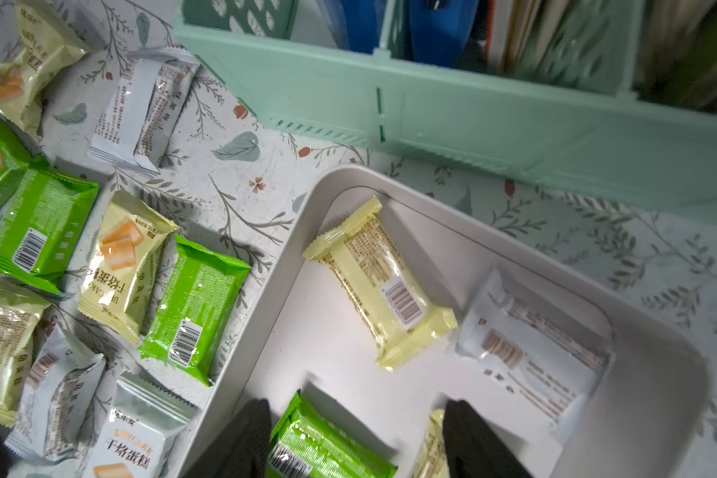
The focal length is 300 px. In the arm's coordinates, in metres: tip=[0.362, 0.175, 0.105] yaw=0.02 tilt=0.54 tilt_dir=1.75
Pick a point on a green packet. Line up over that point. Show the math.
Green packet: pixel (207, 280)
Going straight down, the gripper lands at: (374, 347)
Gap right in the image ≈ -0.106 m
Gap up in the image ≈ 0.035 m
Image right, in the arm's axes = (cos(yaw), sin(yaw)) = (cos(0.02), sin(0.02)) = (1.000, 0.020)
Image up, in the arm's axes = (-sin(yaw), cos(yaw)) = (-0.020, 1.000)
Move = gap right × image right + gap up × image up = -0.106 × (1.000, 0.020) + 0.035 × (-0.020, 1.000) = (-0.107, 0.033) m
New position = tip + move = (0.362, 0.175) + (-0.107, 0.033) = (0.255, 0.208) m
Length of the move = √((-0.107)² + 0.033²) = 0.112 m
Lined up before the move (within 0.02 m)? 0.112 ≥ 0.02, so no
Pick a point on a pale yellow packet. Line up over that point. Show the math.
Pale yellow packet: pixel (135, 230)
Going straight down, the gripper lands at: (374, 347)
Gap right in the image ≈ -0.154 m
Gap up in the image ≈ 0.064 m
Image right, in the arm's axes = (cos(yaw), sin(yaw)) = (cos(0.02), sin(0.02)) = (1.000, 0.020)
Image up, in the arm's axes = (-sin(yaw), cos(yaw)) = (-0.020, 1.000)
Move = gap right × image right + gap up × image up = -0.154 × (1.000, 0.020) + 0.064 × (-0.020, 1.000) = (-0.155, 0.061) m
New position = tip + move = (0.362, 0.175) + (-0.155, 0.061) = (0.207, 0.236) m
Length of the move = √((-0.155)² + 0.061²) = 0.167 m
Lined up before the move (within 0.02 m)? 0.167 ≥ 0.02, so no
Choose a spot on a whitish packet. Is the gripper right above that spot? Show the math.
Whitish packet: pixel (63, 377)
Going straight down, the gripper lands at: (374, 347)
Gap right in the image ≈ -0.192 m
Gap up in the image ≈ -0.022 m
Image right, in the arm's axes = (cos(yaw), sin(yaw)) = (cos(0.02), sin(0.02)) = (1.000, 0.020)
Image up, in the arm's axes = (-sin(yaw), cos(yaw)) = (-0.020, 1.000)
Move = gap right × image right + gap up × image up = -0.192 × (1.000, 0.020) + (-0.022) × (-0.020, 1.000) = (-0.192, -0.026) m
New position = tip + move = (0.362, 0.175) + (-0.192, -0.026) = (0.170, 0.149) m
Length of the move = √((-0.192)² + (-0.026)²) = 0.194 m
Lined up (within 0.02 m)? 0.194 ≥ 0.02, so no
